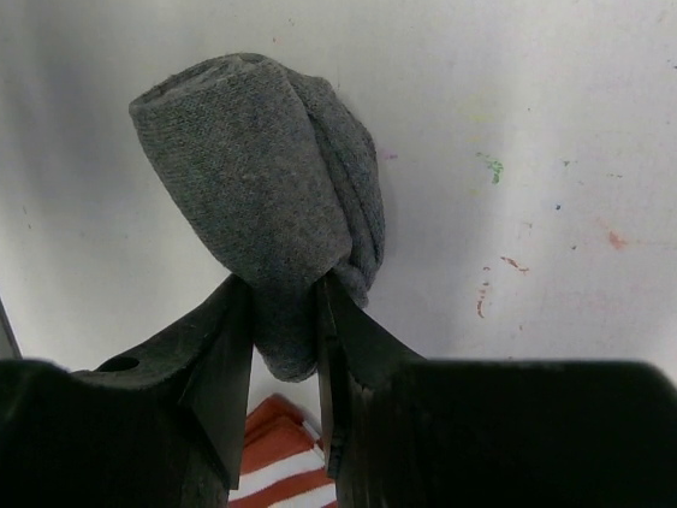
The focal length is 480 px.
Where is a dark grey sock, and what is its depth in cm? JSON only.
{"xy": [253, 146], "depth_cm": 11.1}
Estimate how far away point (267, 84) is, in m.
0.110
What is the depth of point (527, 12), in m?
0.117
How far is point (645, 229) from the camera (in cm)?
12.9
